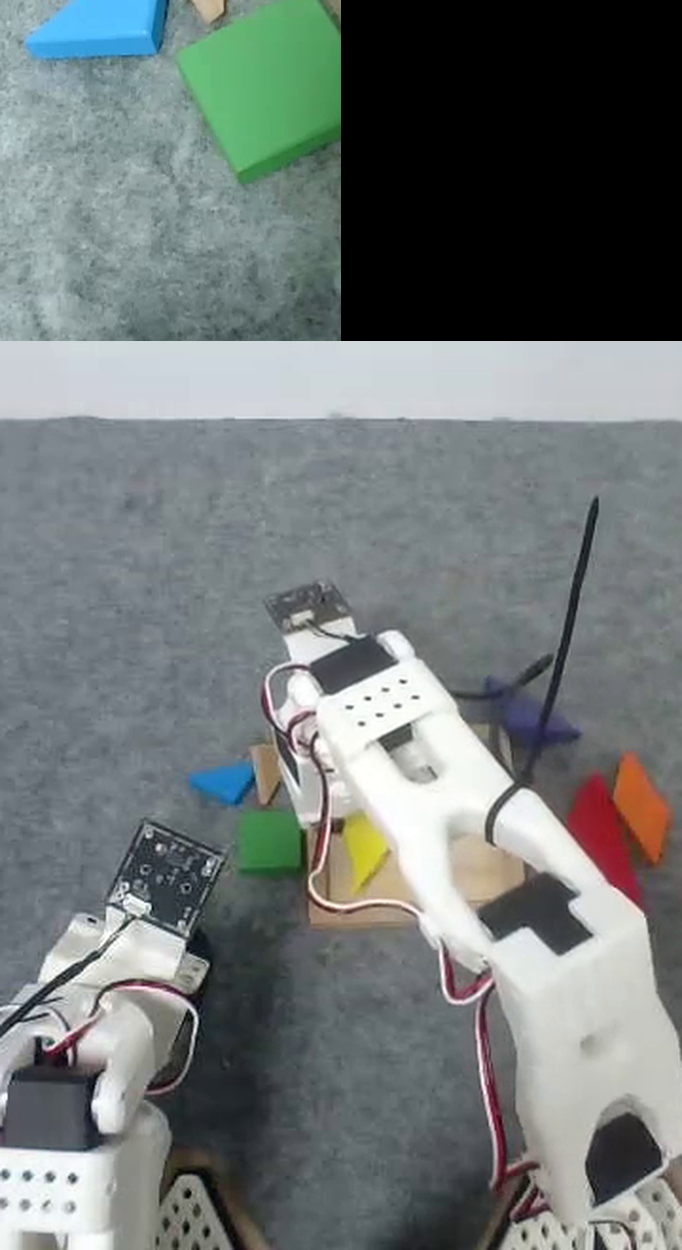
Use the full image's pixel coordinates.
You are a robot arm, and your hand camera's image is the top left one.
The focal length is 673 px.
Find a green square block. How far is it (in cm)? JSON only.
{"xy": [281, 80], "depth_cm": 14.4}
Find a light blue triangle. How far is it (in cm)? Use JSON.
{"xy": [107, 11], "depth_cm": 16.3}
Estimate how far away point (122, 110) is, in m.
0.16
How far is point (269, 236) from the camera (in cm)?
14.5
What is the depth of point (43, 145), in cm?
16.4
